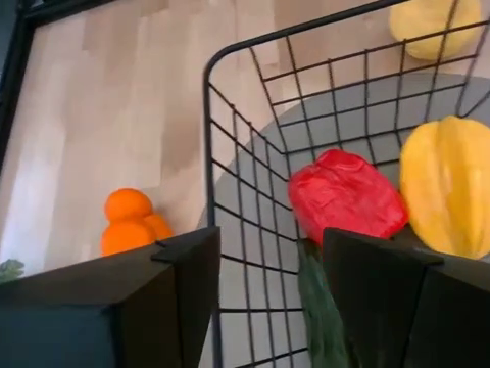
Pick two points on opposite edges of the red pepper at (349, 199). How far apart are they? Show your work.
True size ≈ 6.5 cm
Opposite edges: (306, 230), (384, 175)
Apparent size = √((384 − 306)² + (230 − 175)²) = 95 px
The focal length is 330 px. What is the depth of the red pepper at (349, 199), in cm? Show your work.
Depth = focal length × true size ÷ apparent size = 330 × 6.5 ÷ 95 = 22.6 cm
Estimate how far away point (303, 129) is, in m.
0.329
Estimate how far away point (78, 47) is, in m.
0.498
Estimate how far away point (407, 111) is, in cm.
30.2
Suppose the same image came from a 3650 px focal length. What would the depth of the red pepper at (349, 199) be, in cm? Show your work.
Depth = focal length × true size ÷ apparent size = 3650 × 6.5 ÷ 95 = 249.7 cm
